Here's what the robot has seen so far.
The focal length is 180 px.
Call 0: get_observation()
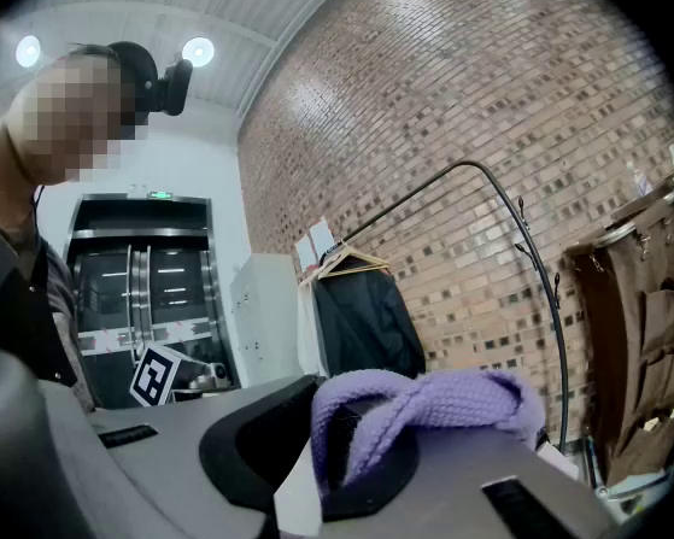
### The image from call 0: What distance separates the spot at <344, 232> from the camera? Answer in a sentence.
The estimated depth of the spot at <344, 232> from the camera is 137.0 cm.

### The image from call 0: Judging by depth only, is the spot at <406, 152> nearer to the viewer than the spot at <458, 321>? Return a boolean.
false

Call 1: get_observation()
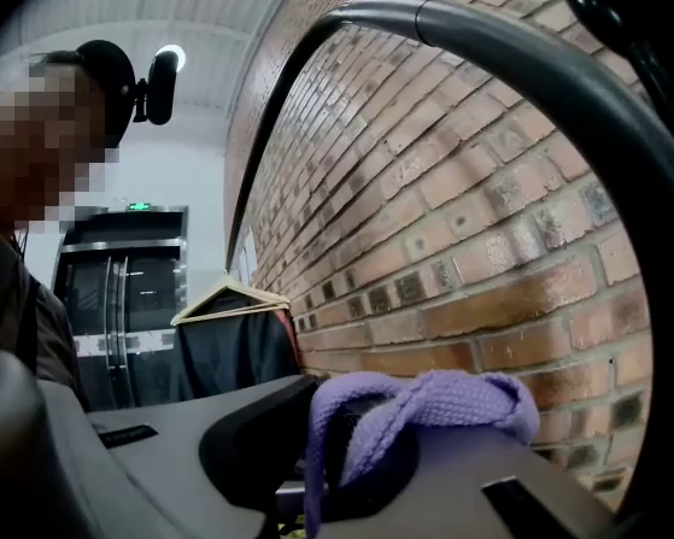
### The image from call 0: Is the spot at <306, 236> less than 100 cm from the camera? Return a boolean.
false

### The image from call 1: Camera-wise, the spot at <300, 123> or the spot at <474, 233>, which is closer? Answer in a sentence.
Measured from the camera, the closer of the spot at <300, 123> and the spot at <474, 233> is the spot at <474, 233>.

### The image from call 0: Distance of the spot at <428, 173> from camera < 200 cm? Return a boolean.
true

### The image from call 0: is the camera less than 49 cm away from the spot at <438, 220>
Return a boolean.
false

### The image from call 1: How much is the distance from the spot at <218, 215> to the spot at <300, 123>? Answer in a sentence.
The distance separating the spot at <218, 215> and the spot at <300, 123> is roughly 261.8 cm.

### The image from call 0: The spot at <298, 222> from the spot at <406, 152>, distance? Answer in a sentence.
The spot at <406, 152> lies at a distance from the spot at <298, 222> of about 112.7 cm.

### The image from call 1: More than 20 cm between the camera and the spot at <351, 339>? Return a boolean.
true

